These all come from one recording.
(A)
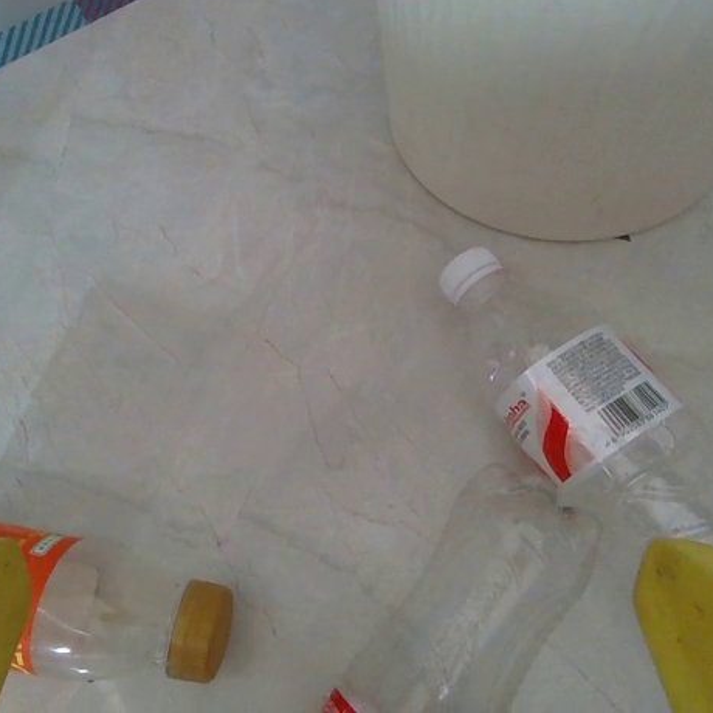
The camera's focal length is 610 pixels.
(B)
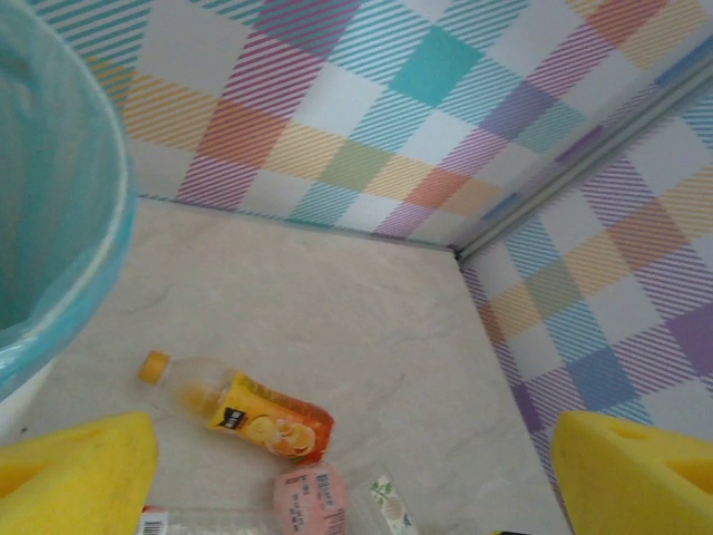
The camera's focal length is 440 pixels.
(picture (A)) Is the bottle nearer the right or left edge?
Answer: Left
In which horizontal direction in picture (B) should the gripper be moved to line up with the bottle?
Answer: Left
